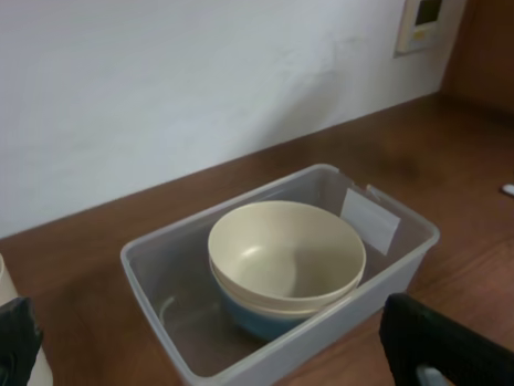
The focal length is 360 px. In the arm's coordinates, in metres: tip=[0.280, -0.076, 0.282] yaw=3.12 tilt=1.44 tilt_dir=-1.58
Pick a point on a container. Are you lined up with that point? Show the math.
Container: pixel (171, 278)
Where the gripper would land if lowered vertically: below the picture
Error right in the picture ≈ -0.071 m
Error up in the picture ≈ 0.256 m
Picture right, in the arm's axes = (cos(yaw), sin(yaw)) = (cos(3.12), sin(3.12)) = (-1.000, 0.022)
Picture up, in the arm's axes = (-sin(yaw), cos(yaw)) = (-0.022, -1.000)
Move = error right × picture right + error up × picture up = -0.071 × (-1.000, 0.022) + 0.256 × (-0.022, -1.000) = (0.065, -0.258) m
Target = tip + move = (0.280, -0.076) + (0.065, -0.258) = (0.345, -0.334) m
Length of the move = √(0.065² + (-0.258)²) = 0.266 m
Lined up (within 0.02 m)? 0.266 ≥ 0.02, so no
